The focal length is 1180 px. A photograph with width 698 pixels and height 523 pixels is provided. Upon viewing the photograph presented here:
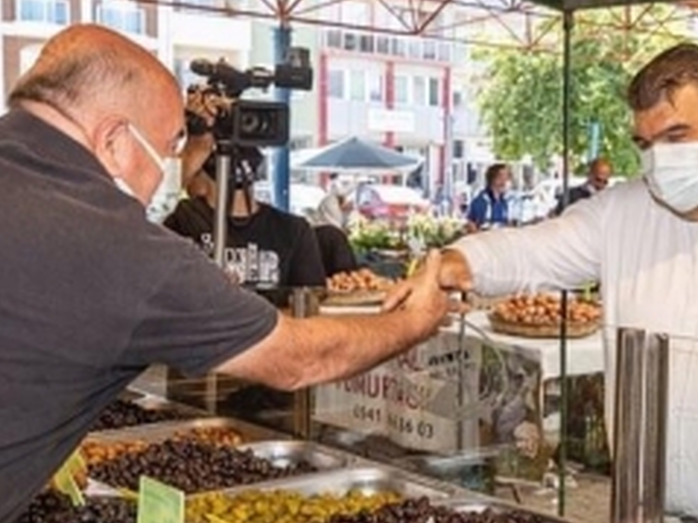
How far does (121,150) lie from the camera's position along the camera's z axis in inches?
91.7

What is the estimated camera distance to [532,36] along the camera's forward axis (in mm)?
23772

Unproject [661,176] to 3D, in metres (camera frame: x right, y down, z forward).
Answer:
(0.83, -0.23, 3.11)

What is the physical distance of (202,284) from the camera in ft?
7.03

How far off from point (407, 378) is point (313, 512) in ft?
1.90

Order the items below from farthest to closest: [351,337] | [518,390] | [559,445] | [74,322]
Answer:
[518,390] → [559,445] → [351,337] → [74,322]

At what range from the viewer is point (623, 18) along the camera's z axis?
929 inches

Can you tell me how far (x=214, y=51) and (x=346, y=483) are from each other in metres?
36.2

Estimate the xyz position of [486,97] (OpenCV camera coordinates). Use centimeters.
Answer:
(386, -455, 3329)

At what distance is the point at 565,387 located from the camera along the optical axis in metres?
4.29

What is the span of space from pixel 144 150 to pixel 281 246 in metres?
3.40

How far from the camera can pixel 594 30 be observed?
87.3ft

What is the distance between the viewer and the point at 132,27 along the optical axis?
37.8 meters

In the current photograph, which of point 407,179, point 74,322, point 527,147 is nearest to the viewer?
point 74,322

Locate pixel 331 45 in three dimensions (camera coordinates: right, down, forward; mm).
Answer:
(-514, -7889, 44920)

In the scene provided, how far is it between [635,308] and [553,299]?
3.82 meters

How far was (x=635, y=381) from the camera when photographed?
2912 mm

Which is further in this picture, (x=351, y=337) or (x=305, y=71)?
(x=305, y=71)

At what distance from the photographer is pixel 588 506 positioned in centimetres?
346

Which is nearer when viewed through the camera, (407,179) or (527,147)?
(527,147)

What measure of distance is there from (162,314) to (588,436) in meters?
1.89

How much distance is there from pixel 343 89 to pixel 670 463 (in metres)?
42.9

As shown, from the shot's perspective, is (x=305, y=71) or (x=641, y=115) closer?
(x=641, y=115)
